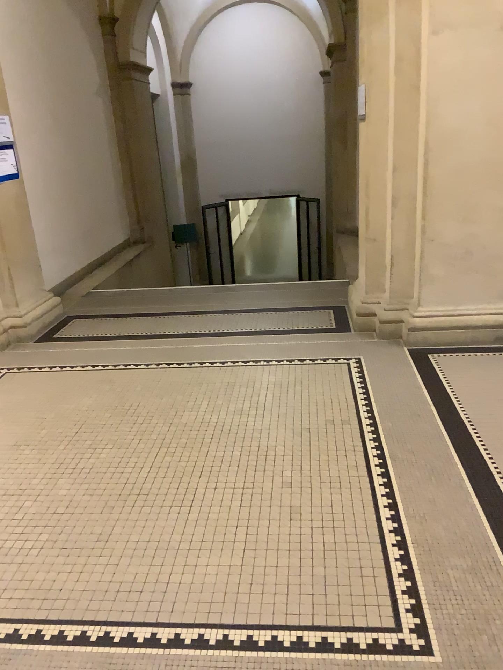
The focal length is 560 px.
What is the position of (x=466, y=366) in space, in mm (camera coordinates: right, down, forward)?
(1394, 251, 3594)

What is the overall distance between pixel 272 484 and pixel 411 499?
0.62 metres

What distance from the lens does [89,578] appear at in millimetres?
2105

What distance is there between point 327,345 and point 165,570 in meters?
2.38

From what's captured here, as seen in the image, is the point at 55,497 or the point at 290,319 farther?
the point at 290,319

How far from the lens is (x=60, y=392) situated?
3.73 m

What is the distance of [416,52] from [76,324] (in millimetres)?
3454

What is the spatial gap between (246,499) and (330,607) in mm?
686

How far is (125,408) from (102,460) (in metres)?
0.59

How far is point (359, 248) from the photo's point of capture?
451 centimetres

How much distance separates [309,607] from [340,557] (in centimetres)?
27

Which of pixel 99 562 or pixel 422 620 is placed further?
pixel 99 562

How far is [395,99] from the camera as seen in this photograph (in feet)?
12.5

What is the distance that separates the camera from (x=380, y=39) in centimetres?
378

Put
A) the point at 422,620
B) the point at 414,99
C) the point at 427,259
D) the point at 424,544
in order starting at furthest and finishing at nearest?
the point at 427,259 > the point at 414,99 > the point at 424,544 > the point at 422,620

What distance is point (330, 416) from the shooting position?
316 centimetres

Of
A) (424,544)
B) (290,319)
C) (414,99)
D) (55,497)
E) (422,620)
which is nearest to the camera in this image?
(422,620)

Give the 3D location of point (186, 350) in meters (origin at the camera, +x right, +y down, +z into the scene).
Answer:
(-0.50, 0.18, 4.28)

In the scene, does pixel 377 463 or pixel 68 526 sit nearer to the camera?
pixel 68 526

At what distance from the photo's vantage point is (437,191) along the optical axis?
3777 millimetres

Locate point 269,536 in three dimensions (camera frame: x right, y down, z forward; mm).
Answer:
(79, 849, 2260)

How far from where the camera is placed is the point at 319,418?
314 cm

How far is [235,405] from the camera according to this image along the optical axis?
3.38 m
